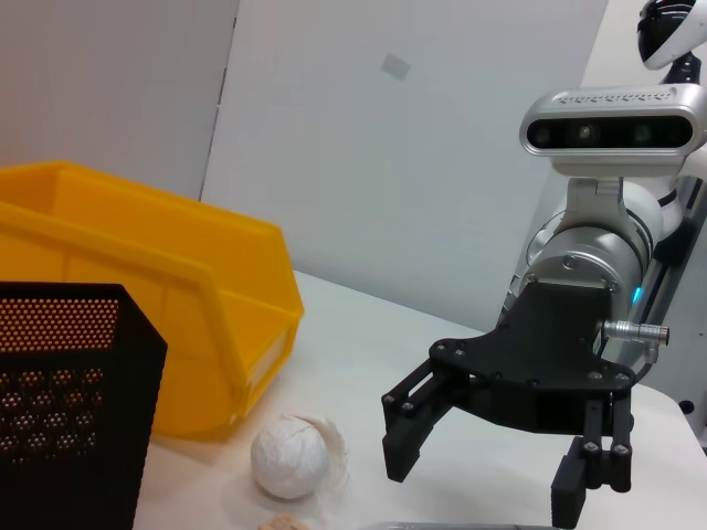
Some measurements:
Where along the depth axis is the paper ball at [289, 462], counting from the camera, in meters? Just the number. 0.377
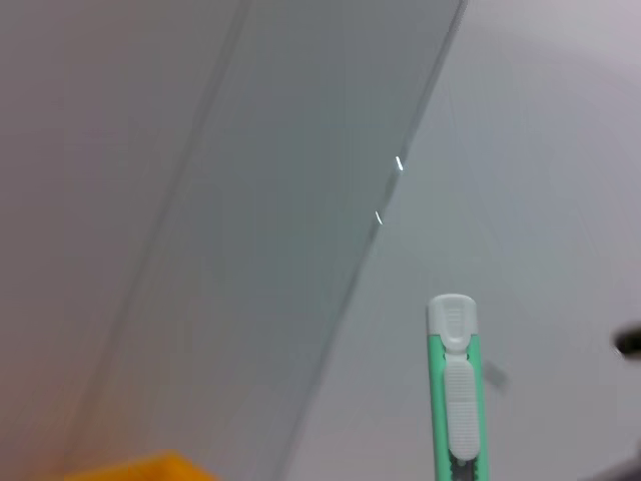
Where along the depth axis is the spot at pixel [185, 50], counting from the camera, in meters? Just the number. 0.393
